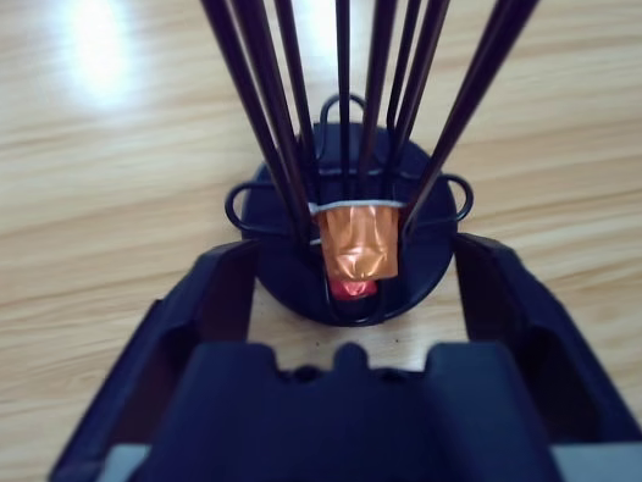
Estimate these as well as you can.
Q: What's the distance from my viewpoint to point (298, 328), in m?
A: 0.180 metres.
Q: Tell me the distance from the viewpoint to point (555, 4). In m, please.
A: 0.232 metres.
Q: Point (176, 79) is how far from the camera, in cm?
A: 22.6 centimetres.
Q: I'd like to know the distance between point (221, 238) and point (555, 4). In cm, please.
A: 26.1 centimetres.
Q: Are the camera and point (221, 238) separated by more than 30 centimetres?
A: No.
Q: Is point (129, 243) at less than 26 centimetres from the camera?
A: Yes.
